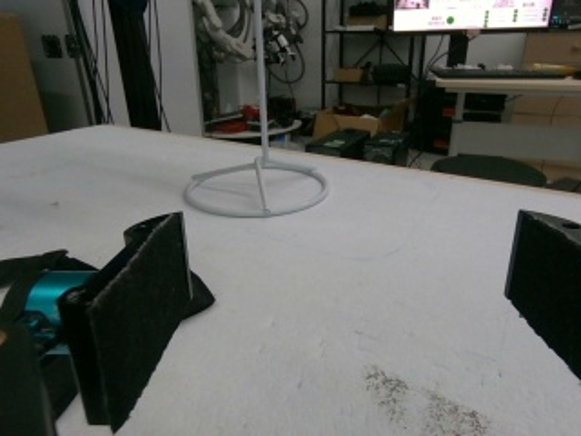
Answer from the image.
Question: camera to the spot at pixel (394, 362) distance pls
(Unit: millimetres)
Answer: 178 millimetres

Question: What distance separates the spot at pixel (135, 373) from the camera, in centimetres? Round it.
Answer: 7 centimetres

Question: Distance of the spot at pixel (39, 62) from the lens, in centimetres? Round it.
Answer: 217 centimetres

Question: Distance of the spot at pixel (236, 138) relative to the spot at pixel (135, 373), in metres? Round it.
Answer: 2.88 metres

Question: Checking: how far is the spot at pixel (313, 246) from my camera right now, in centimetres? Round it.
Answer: 28 centimetres

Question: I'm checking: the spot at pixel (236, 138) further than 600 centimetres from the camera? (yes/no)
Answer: No

